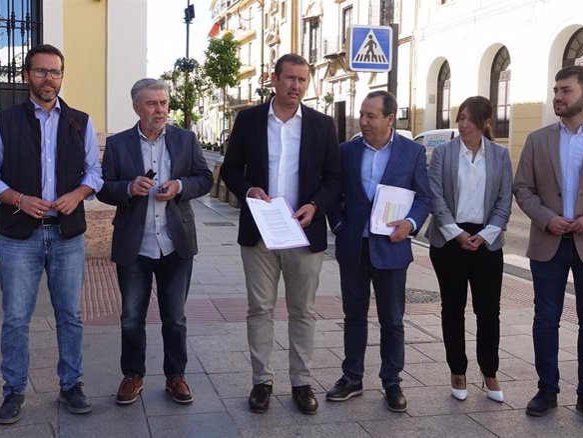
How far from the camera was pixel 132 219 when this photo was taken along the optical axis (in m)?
4.49

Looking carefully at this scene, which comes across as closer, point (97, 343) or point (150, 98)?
point (150, 98)

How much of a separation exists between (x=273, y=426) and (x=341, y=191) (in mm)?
1484

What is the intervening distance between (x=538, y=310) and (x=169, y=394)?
92.9 inches

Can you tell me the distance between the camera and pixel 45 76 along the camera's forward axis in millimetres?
4235

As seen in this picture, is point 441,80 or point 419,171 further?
point 441,80

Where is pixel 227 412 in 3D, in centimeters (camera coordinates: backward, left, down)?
(-443, 38, 113)

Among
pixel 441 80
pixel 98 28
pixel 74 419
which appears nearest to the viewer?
pixel 74 419

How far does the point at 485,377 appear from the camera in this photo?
4.83 metres

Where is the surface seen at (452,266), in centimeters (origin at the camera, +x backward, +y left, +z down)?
(-474, -101, 30)

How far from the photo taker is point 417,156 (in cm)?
466

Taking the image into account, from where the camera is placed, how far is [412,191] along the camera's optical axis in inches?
183

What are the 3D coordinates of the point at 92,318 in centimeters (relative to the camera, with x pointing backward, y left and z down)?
(-660, 173, 87)

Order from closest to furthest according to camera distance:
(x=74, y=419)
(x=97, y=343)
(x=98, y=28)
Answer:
(x=74, y=419)
(x=97, y=343)
(x=98, y=28)

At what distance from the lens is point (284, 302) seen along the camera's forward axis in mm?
7490

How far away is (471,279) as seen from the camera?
4.78 m

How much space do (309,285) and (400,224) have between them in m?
0.66

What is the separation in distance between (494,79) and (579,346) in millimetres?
24251

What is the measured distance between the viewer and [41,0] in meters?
9.44

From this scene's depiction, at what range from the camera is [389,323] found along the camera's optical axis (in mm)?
4649

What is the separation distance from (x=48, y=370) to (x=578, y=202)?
358 centimetres

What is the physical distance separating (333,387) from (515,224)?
36.9ft

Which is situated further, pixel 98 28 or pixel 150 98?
pixel 98 28
